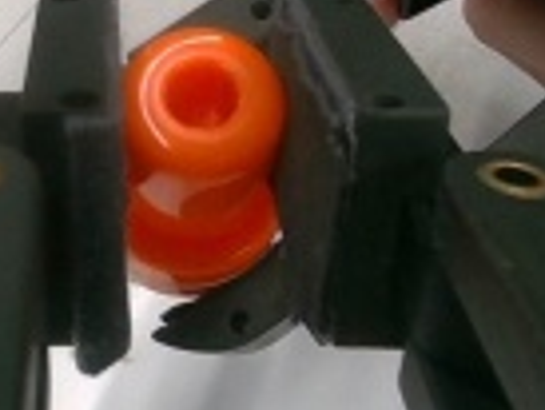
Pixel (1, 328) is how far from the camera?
58mm

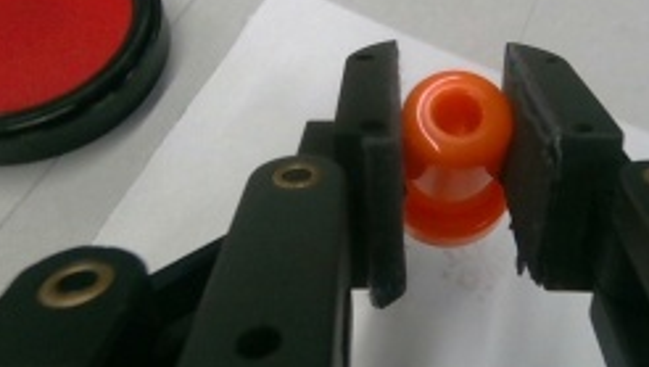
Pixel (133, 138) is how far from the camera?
151mm

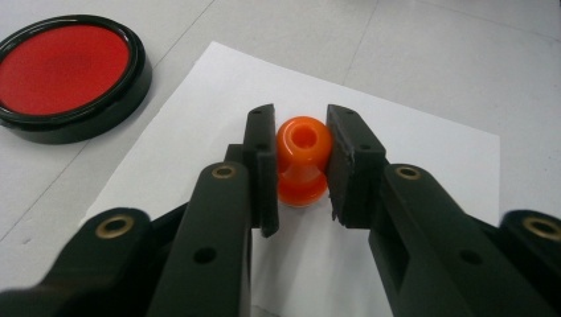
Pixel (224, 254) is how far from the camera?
50mm

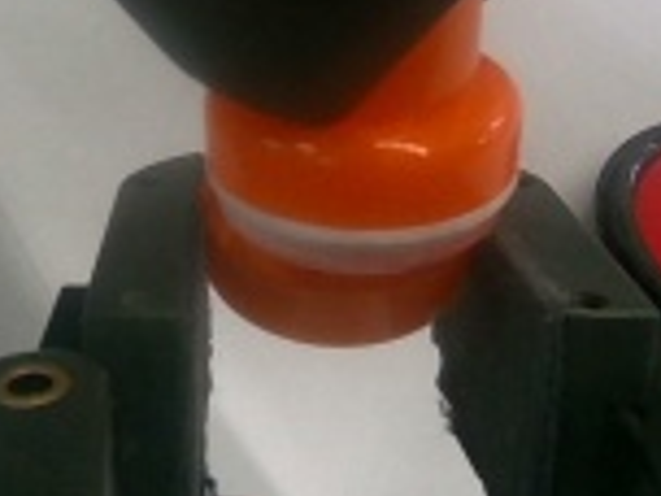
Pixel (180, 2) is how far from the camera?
62mm

